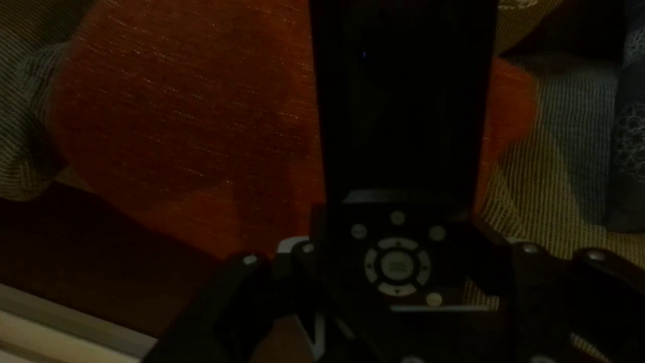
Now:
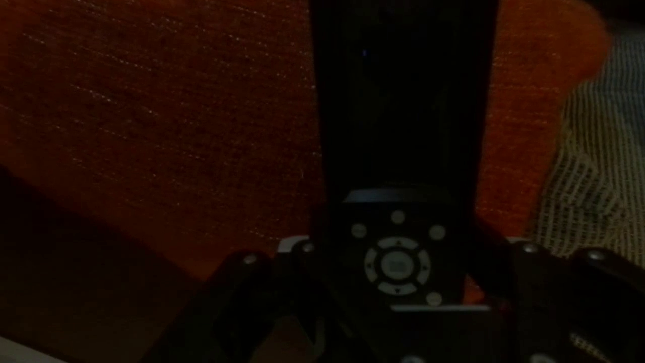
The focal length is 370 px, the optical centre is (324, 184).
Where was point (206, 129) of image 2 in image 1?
[263, 190]
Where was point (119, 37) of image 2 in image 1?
[206, 133]
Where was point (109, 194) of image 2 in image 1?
[196, 227]
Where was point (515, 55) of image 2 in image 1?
hidden
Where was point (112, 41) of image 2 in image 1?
[202, 136]
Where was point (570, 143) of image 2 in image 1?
[498, 191]
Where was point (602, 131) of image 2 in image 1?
[541, 161]
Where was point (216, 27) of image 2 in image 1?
[267, 125]
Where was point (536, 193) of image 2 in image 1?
hidden
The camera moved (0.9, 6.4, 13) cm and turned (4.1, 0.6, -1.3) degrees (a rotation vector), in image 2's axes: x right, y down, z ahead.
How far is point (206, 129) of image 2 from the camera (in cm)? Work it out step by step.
Same point in image 1: (263, 190)
Lens distortion: small
Without the rotation = (263, 190) rotated by (-4.1, -0.6, 1.3) degrees = (258, 215)
Shift in y = 215 - 129 = 86 px
Pixels from centre = 215 - 184 = 31 px
Depth = (focal length * move down - pixels from centre * move ahead) / shift = (370 * 6.4 - 31 * 13) / 86 = (2368 - 403) / 86 = 1965 / 86 = 22.8 cm
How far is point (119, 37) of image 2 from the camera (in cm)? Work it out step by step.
Same point in image 1: (206, 133)
Lens distortion: small
Without the rotation = (206, 133) rotated by (-4.1, -0.6, 1.3) degrees = (204, 157)
Shift in y = 157 - 37 = 120 px
Pixels from centre = 157 - 184 = -27 px
Depth = (focal length * move down - pixels from centre * move ahead) / shift = (370 * 6.4 - (-27) * 13) / 120 = (2368 - (-351)) / 120 = 2719 / 120 = 22.7 cm
